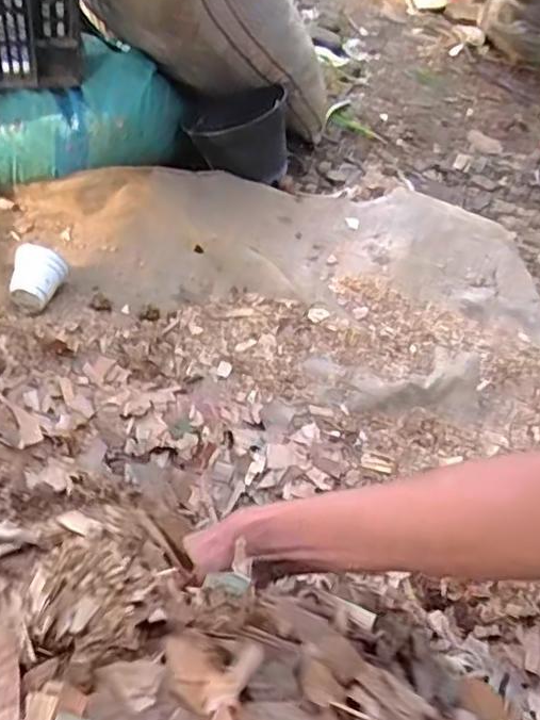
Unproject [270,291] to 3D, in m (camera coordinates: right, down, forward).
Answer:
(-0.002, -0.103, 0.943)

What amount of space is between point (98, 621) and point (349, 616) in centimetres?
19.0

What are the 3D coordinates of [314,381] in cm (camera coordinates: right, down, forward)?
(5.9, 3.0, 84.0)

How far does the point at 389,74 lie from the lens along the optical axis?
1436mm

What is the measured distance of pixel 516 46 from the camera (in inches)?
60.73

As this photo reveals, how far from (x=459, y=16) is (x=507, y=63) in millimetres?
206

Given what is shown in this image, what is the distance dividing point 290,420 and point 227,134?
49.0 cm

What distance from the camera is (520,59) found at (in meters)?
1.544

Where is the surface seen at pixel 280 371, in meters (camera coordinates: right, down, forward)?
(0.013, 0.016, 0.848)

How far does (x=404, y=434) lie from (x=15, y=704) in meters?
0.600

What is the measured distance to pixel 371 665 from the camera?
43.4cm

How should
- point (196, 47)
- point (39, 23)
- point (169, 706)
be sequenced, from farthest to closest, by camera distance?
point (196, 47), point (39, 23), point (169, 706)

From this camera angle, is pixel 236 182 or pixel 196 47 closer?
pixel 196 47

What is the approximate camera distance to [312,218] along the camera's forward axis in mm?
1070

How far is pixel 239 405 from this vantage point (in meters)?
0.795

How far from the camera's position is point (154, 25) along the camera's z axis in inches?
35.19

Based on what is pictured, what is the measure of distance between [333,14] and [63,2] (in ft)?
3.067

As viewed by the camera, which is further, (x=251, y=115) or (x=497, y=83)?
(x=497, y=83)

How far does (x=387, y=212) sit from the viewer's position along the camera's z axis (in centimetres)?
108.7

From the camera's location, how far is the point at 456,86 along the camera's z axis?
1433mm

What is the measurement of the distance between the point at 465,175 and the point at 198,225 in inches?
21.31

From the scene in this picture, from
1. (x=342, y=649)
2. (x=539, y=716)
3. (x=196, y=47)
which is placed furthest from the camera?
(x=196, y=47)

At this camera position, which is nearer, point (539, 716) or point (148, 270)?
point (539, 716)
